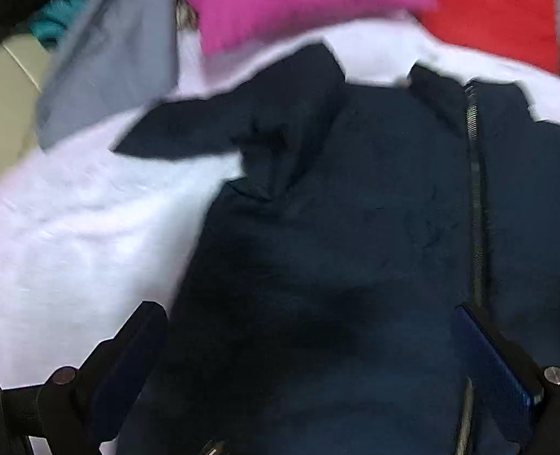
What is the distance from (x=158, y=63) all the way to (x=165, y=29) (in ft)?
0.232

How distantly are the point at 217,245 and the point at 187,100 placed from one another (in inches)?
8.88

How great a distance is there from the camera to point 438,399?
17.8cm

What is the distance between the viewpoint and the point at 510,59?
531 millimetres

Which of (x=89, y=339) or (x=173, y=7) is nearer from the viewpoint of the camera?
(x=89, y=339)

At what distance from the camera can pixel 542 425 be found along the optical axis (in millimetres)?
46

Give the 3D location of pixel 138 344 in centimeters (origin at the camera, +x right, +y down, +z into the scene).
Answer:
(-4.3, 3.6, 9.0)

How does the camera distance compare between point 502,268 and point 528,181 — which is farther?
point 528,181

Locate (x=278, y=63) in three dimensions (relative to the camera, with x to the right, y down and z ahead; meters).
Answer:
(-0.003, -0.163, 0.302)

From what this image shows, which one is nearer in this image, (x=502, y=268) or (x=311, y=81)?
(x=502, y=268)

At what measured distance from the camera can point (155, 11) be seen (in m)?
0.469

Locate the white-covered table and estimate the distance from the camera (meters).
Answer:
(52, 238), 0.312 meters

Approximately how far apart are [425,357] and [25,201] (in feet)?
1.608

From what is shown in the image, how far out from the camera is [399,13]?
50.2 centimetres

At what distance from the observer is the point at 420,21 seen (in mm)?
593

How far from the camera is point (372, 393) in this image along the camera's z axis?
0.604ft

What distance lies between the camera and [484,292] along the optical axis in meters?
0.221

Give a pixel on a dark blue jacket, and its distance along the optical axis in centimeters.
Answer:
[361,228], 26.7 centimeters

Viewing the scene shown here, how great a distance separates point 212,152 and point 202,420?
24.8 centimetres
